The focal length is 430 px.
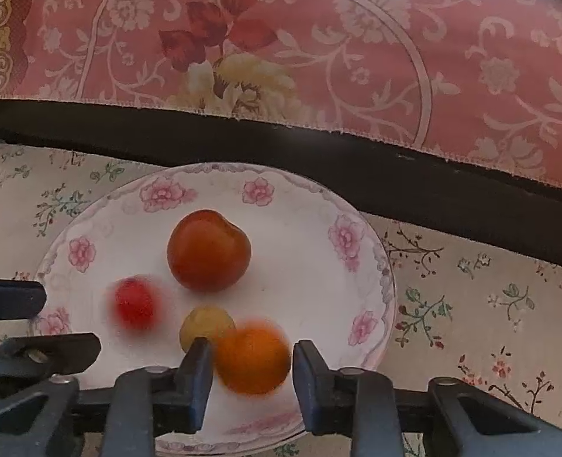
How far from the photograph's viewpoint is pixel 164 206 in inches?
10.45

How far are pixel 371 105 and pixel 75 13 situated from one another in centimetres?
23.4

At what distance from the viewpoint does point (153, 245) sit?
0.253m

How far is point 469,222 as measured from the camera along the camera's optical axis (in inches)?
10.41

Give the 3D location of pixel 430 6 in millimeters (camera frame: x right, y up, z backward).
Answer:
(87, 127, -218)

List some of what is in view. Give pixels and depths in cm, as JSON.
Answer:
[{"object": "blurred orange mandarin", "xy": [252, 357], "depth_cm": 13.4}]

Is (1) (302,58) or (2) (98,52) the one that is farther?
(2) (98,52)

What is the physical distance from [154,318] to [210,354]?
9.3 cm

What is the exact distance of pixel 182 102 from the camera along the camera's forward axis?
0.282 m

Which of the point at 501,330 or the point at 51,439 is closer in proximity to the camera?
the point at 51,439

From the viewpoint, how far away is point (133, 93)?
291mm

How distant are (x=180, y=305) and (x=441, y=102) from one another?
7.32 inches

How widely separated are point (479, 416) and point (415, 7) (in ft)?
0.724

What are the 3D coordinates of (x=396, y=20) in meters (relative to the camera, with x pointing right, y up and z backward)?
(0.068, 0.119, -0.225)

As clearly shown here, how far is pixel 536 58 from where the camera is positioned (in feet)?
0.674

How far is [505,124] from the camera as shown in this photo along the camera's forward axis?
8.83 inches

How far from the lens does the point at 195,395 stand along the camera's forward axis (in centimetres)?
9.9

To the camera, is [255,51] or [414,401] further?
[255,51]
